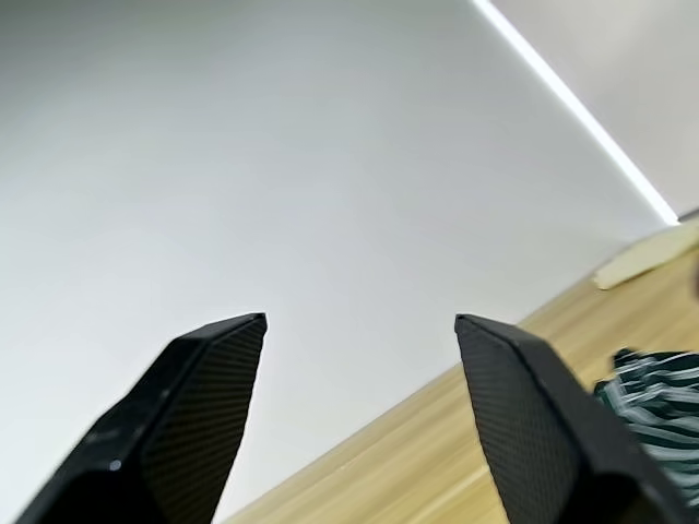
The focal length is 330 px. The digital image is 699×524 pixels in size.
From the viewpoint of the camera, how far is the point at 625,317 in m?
0.494

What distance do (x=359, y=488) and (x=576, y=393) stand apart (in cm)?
51.0

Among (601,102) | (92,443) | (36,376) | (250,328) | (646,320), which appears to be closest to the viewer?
(92,443)

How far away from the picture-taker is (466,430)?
0.456 metres

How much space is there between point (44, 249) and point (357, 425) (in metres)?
0.705

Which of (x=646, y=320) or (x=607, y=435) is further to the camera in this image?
(x=646, y=320)

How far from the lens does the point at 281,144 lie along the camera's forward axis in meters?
0.736

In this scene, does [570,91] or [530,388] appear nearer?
[530,388]

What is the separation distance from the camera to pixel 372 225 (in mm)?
731

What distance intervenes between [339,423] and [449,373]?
0.795ft

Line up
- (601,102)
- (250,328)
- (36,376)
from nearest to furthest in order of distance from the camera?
1. (250,328)
2. (36,376)
3. (601,102)

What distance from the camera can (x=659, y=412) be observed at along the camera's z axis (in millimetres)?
285

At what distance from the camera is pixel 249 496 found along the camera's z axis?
0.614 m

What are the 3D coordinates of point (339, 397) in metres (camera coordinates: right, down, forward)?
(-0.031, 0.229, 0.663)

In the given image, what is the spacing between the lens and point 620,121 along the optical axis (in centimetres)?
77.2

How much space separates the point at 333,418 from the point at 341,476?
0.118m

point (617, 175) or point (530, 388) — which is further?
point (617, 175)

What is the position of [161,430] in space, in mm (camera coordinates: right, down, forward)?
(-32, 24, 54)

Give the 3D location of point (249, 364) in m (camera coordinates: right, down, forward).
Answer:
(-0.028, 0.022, 0.089)

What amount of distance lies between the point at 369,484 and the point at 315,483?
14.7cm

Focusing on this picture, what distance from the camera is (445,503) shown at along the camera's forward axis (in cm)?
35.0

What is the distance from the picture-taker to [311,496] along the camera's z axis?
1.787 ft

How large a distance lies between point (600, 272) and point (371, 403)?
1.840 feet
